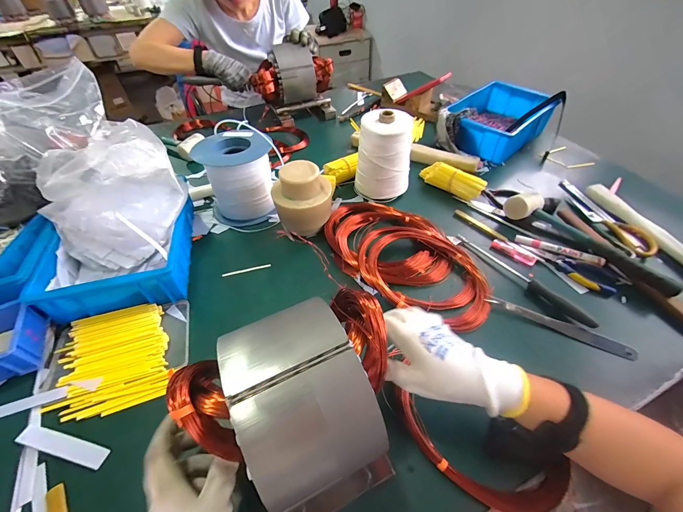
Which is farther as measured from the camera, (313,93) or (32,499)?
(313,93)

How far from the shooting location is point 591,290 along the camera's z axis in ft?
1.694

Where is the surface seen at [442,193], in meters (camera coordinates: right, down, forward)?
(0.228, -0.142, 0.692)

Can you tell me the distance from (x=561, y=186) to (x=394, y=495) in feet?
2.418

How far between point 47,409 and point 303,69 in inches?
36.38

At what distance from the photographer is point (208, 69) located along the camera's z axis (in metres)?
0.869

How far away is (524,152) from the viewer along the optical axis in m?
0.837

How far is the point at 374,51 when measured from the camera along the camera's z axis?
244.5 cm

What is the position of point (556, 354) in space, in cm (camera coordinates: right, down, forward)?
(32.1, 14.7, 45.8)

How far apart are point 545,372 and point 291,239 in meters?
0.479

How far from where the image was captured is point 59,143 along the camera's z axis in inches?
20.74

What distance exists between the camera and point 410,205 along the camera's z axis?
69.2cm

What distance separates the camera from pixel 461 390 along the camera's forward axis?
301 mm

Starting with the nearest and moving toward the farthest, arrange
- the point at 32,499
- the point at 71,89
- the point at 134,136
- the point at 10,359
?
the point at 32,499
the point at 10,359
the point at 134,136
the point at 71,89

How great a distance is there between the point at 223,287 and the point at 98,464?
0.268 metres

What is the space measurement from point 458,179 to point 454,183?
1.3 centimetres

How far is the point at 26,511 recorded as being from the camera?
0.330m

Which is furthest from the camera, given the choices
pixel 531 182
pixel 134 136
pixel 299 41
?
pixel 299 41

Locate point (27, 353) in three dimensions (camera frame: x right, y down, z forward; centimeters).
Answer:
(-42.0, 13.0, 41.0)

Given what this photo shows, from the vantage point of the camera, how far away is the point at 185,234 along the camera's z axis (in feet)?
1.869

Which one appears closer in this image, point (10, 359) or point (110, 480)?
point (110, 480)

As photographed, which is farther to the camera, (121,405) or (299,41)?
(299,41)

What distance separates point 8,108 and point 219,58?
525 mm
